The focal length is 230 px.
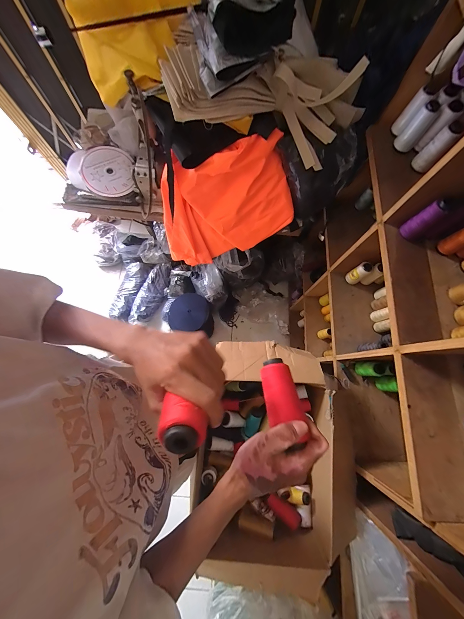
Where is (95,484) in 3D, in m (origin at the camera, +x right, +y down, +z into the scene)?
(-0.146, 0.187, 0.249)

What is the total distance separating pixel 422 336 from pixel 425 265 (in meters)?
0.202

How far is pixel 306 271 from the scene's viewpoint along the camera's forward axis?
4.101 ft

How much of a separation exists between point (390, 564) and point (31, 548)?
2.925 ft

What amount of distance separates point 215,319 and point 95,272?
2.849 ft

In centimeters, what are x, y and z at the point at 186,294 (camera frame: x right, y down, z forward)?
(-26.9, -8.9, 138.6)

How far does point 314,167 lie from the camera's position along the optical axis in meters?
0.710

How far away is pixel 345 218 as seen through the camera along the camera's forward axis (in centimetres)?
96.9

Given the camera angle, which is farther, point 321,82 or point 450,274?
point 321,82

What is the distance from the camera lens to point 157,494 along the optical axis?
307 millimetres

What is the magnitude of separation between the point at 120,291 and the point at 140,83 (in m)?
1.070

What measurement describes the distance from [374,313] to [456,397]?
38.7 cm

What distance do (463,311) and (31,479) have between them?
78.5cm

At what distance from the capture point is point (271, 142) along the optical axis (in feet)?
2.331

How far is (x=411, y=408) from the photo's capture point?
0.503 m

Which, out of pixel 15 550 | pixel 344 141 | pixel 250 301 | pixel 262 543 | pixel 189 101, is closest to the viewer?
pixel 15 550

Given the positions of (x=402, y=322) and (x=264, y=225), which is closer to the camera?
(x=402, y=322)

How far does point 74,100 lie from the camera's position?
97.5cm

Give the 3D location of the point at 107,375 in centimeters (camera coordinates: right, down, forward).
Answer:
(-18.5, 9.7, 34.5)

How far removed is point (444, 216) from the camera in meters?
0.528

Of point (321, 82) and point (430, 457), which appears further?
point (321, 82)

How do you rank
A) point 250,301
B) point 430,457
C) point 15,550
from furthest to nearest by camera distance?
point 250,301 > point 430,457 > point 15,550

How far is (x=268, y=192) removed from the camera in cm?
80.5
